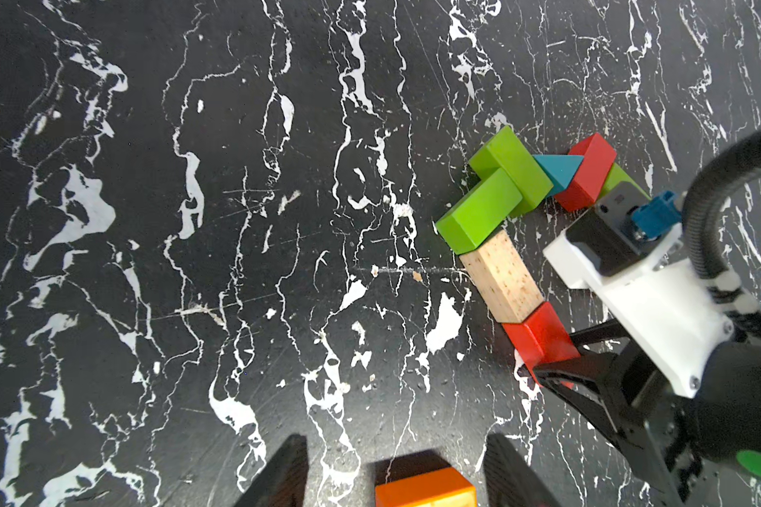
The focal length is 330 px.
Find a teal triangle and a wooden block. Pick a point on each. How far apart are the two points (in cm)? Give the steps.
Teal triangle: pixel (558, 172), depth ≈ 26.4 cm
Wooden block: pixel (502, 278), depth ≈ 23.5 cm
Offset across the image ≈ 9.7 cm
Depth offset = 26.4 - 23.5 = 2.9 cm
Straight-line distance = sqrt(offset across the image^2 + depth offset^2) = sqrt(9.7^2 + 2.9^2) = 10.1 cm
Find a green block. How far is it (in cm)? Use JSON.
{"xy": [523, 183], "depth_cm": 25.0}
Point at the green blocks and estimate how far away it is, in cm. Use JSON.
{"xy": [480, 212], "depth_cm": 23.5}
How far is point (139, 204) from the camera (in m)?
0.194
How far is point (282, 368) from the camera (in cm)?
20.7
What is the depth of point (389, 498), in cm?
19.9
